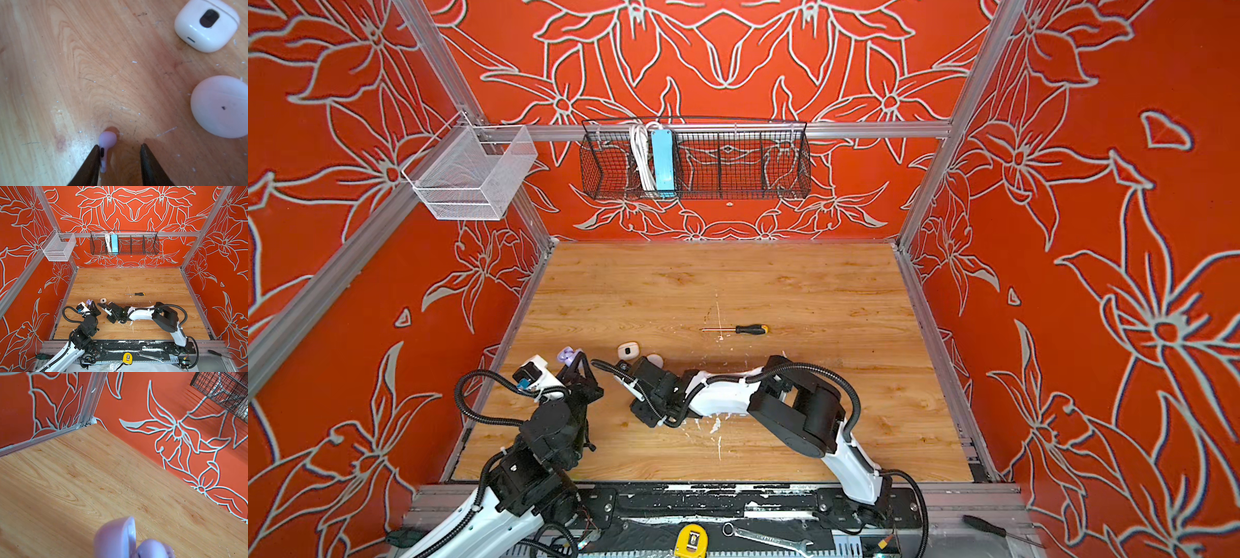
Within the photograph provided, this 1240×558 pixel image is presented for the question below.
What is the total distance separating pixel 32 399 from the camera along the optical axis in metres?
0.45

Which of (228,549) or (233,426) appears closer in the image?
(228,549)

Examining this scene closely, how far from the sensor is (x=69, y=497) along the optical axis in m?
0.36

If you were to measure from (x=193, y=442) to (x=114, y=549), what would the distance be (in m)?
0.58

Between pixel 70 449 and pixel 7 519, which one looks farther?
pixel 70 449

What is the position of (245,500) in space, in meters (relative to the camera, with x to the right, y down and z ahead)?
(0.459, 0.126, 0.577)

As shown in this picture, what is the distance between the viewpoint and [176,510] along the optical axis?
0.46m

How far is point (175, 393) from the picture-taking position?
55.0 centimetres

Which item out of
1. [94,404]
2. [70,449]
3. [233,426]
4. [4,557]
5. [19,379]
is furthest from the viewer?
[94,404]

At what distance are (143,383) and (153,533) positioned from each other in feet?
1.46

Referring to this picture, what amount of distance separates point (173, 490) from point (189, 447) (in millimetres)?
167

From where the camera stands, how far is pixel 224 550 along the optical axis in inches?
16.15

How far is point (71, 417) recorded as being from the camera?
632 mm

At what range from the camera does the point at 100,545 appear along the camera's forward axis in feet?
0.24

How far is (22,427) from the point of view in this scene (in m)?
0.47

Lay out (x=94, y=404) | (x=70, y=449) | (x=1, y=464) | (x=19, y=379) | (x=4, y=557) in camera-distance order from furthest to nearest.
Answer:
1. (x=94, y=404)
2. (x=70, y=449)
3. (x=19, y=379)
4. (x=1, y=464)
5. (x=4, y=557)

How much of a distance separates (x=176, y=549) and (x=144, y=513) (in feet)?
0.34

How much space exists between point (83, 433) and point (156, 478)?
0.27 metres

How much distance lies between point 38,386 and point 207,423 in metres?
0.49

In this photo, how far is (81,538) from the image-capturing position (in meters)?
0.30

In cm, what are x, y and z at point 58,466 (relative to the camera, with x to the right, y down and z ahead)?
(-14.1, 0.5, 41.2)

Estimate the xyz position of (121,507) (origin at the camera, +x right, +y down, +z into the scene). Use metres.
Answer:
(-0.002, 0.091, 0.389)
